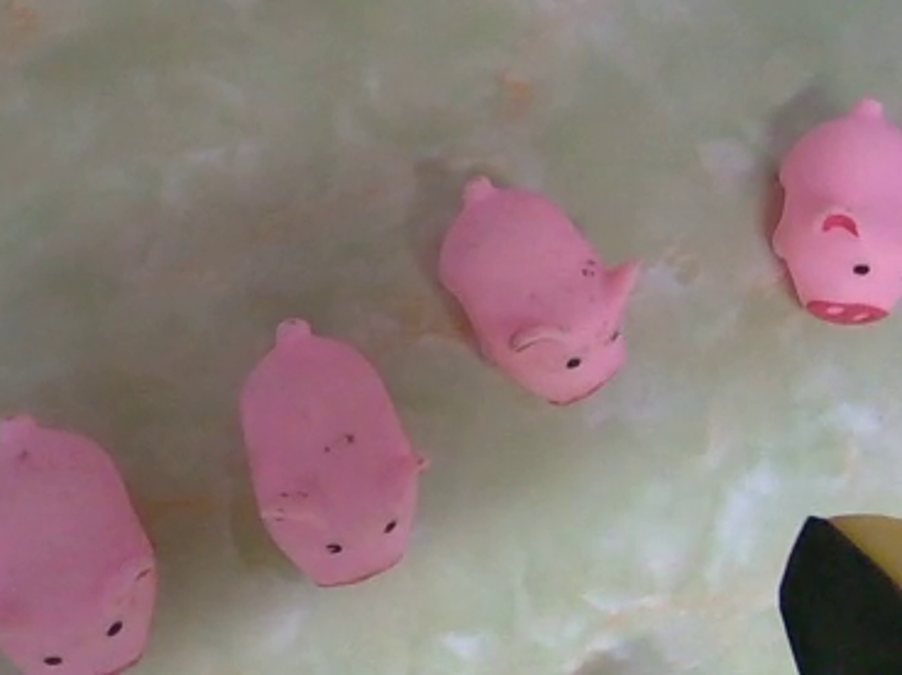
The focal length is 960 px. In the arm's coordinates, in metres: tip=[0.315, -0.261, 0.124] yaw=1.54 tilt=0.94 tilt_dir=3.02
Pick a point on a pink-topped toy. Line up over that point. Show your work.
Pink-topped toy: at (851, 238)
Where the gripper would land: (306, 558)
Offset right in the image ≈ 0.115 m
Offset up in the image ≈ 0.067 m
Image right, in the arm's axes = (cos(yaw), sin(yaw)) = (cos(1.54), sin(1.54)) = (0.031, 1.000)
Image up, in the arm's axes = (-sin(yaw), cos(yaw)) = (-1.000, 0.031)
Move = offset right * image right + offset up * image up = 0.115 * (0.031, 1.000) + 0.067 * (-1.000, 0.031) = (-0.063, 0.117) m
Goal = tip + move = (0.315, -0.261) + (-0.063, 0.117) = (0.252, -0.144) m
Distance to move = sqrt((-0.063)^2 + 0.117^2) = 0.133 m
Lined up before the move (within 0.02 m)? 0.133 >= 0.02, so no
